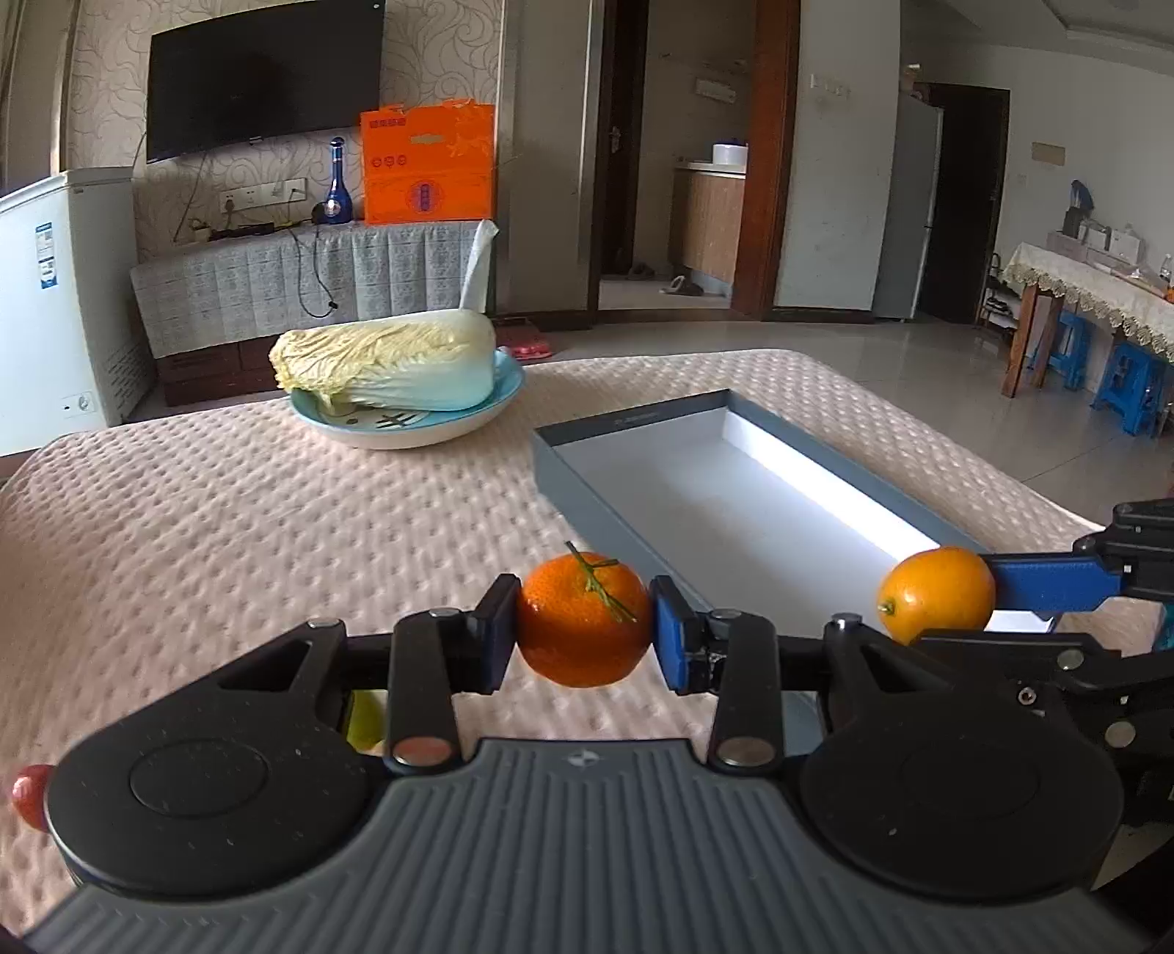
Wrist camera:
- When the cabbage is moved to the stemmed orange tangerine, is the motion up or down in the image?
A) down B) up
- A
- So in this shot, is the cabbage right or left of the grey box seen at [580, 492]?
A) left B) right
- A
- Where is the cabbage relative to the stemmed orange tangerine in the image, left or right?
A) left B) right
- A
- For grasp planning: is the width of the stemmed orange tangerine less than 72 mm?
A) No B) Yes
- B
